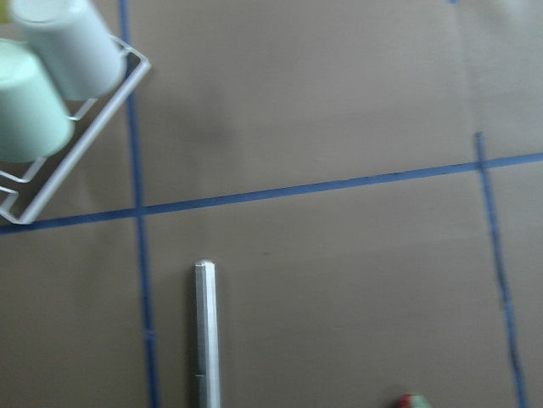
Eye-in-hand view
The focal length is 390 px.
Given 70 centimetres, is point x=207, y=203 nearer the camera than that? Yep
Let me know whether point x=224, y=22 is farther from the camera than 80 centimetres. Nope
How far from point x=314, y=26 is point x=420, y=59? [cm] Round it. ~13 centimetres
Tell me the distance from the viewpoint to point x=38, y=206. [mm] ~430 millimetres
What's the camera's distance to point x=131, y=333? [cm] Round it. ~42 centimetres
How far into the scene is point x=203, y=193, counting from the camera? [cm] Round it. ~45 centimetres
